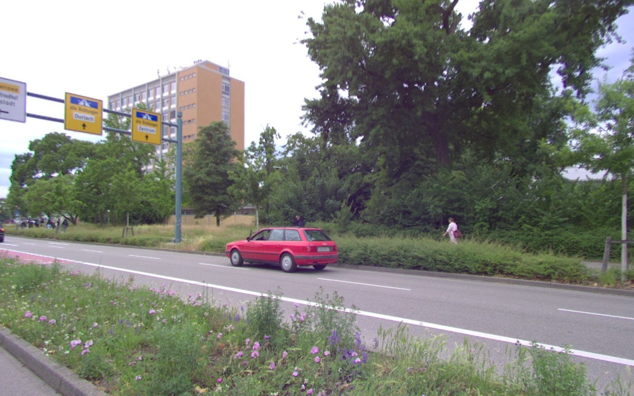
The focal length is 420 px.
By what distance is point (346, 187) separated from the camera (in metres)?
32.6

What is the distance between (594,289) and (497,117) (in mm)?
13792

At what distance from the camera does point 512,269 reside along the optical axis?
1143 centimetres

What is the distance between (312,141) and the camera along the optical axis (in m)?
40.1

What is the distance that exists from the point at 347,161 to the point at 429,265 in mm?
25265

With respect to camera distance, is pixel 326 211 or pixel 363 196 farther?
pixel 363 196

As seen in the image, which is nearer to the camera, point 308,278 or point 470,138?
point 308,278

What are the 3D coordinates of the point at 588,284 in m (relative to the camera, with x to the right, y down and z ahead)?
(6.63, 2.06, 10.09)

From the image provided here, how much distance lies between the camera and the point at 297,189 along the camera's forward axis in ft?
98.9

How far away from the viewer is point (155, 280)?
1063cm

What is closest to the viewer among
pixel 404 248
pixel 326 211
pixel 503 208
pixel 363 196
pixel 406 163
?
pixel 404 248

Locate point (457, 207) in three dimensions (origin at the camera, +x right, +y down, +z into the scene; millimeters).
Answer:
(6613, 432, 19543)

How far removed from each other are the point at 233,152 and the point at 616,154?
36798 millimetres

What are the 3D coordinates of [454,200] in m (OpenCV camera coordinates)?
(6.62, 0.13, 19.97)

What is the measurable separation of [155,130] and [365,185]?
18.2 meters

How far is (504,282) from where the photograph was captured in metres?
11.1

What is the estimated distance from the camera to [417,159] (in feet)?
114

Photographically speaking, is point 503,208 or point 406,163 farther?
point 406,163

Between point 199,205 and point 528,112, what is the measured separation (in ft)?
97.9

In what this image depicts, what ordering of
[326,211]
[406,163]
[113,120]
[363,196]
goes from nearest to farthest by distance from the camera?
[326,211] < [406,163] < [363,196] < [113,120]

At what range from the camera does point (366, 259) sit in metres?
14.5

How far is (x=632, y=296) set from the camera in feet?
29.7

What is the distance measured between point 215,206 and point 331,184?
44.5ft
